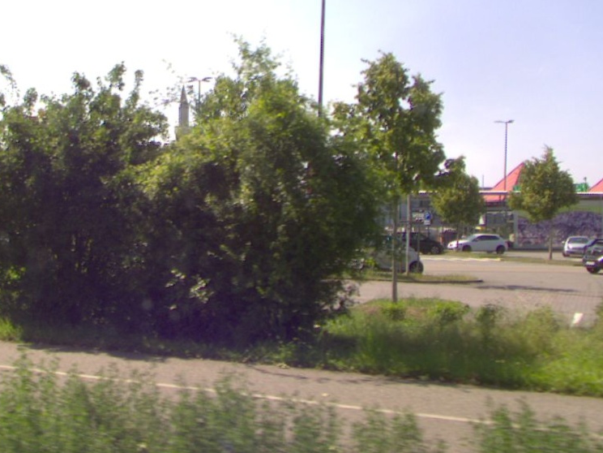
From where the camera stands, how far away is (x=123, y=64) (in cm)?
1266

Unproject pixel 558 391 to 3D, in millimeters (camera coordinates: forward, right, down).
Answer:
(8500, 2415, 1544)

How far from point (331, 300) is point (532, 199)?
39.4m

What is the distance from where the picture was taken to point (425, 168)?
60.2 ft

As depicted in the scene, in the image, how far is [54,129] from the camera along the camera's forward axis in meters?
12.1

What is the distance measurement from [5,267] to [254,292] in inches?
168

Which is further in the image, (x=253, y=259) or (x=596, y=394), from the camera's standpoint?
(x=253, y=259)

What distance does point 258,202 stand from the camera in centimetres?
1083

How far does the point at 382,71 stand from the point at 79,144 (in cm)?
841

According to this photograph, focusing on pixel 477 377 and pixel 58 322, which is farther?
pixel 58 322

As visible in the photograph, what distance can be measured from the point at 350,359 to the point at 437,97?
10629 mm

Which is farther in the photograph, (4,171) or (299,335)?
(4,171)

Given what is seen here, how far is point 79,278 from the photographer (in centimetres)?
1205

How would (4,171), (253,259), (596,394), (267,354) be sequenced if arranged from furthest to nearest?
(4,171) > (253,259) > (267,354) > (596,394)

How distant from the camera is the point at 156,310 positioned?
1109 centimetres

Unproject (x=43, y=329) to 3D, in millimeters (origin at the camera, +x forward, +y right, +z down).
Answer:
(11100, -3714, 1444)

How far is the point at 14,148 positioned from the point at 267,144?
4207mm

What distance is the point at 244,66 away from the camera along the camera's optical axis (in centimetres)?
1100

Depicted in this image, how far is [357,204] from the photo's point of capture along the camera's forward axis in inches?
414

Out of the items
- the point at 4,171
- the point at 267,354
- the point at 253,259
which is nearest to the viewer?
the point at 267,354

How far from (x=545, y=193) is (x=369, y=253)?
38127 mm

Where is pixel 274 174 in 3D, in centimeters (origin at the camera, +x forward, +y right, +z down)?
(1109, -39, -68)

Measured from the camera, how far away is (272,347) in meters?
9.87
